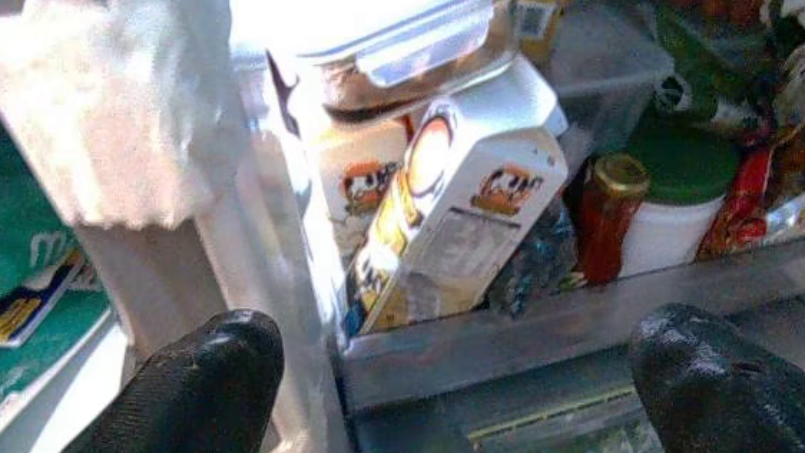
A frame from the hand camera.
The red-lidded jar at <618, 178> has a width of 3.5 centimetres.
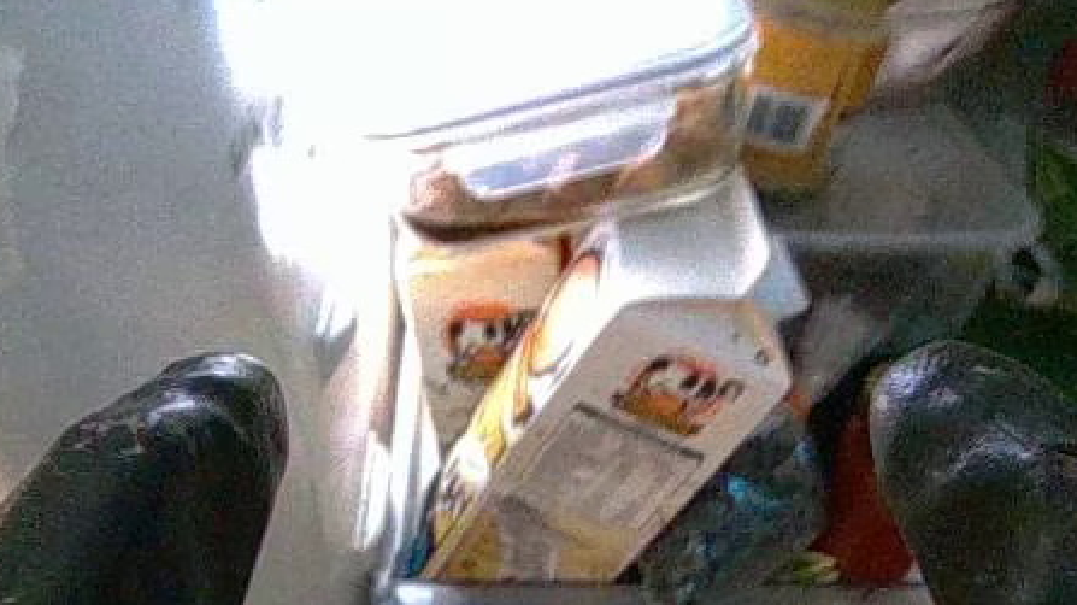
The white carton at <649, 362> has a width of 8.6 centimetres.
